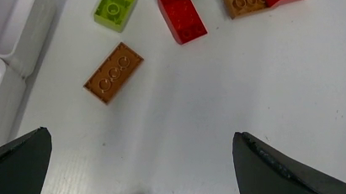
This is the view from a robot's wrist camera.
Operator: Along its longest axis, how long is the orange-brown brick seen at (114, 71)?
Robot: 63 mm
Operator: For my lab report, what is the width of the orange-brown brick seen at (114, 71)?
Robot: 31 mm
